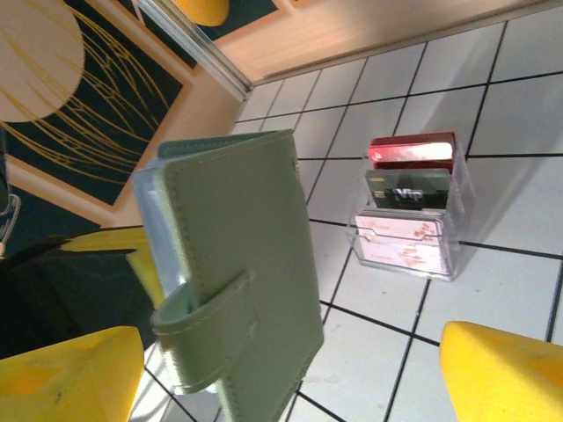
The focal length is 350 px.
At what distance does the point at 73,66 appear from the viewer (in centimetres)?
62.8

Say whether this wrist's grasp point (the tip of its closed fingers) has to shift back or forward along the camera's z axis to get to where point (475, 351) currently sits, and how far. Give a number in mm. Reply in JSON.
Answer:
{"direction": "back", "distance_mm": 17}

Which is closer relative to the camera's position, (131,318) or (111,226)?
(131,318)

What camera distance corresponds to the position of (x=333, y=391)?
35.1 cm

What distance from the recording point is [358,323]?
0.368 meters

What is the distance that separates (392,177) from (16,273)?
309mm

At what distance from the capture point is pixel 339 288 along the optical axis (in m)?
0.403

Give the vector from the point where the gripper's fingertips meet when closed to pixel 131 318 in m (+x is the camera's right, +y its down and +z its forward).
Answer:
(-0.062, 0.007, 0.045)

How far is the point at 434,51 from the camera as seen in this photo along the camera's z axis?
48.1cm

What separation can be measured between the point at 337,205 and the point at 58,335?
0.371 m

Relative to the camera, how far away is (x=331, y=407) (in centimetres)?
34.5

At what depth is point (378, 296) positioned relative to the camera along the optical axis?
368 mm

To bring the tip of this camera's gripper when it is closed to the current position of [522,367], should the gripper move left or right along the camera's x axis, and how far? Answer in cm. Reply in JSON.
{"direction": "right", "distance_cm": 4.3}

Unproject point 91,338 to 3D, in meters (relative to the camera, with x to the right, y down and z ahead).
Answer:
(-0.046, 0.030, 0.083)

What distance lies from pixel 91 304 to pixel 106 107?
0.646 metres

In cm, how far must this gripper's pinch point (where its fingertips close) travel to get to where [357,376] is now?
29.0

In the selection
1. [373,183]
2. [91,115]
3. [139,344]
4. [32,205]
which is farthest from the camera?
[91,115]

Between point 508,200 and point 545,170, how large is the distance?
0.136 ft

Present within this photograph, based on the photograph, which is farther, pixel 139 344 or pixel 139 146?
pixel 139 146

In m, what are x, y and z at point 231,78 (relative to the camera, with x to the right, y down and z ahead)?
(-0.117, -0.322, 0.821)

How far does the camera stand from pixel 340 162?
19.59 inches

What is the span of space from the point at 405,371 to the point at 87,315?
0.284m

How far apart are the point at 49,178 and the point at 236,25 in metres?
0.457

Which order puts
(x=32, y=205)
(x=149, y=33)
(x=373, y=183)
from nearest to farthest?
(x=373, y=183) → (x=32, y=205) → (x=149, y=33)

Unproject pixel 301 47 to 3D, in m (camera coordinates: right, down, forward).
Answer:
(0.039, -0.322, 0.667)

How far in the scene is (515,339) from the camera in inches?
3.00

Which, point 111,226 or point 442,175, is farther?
point 111,226
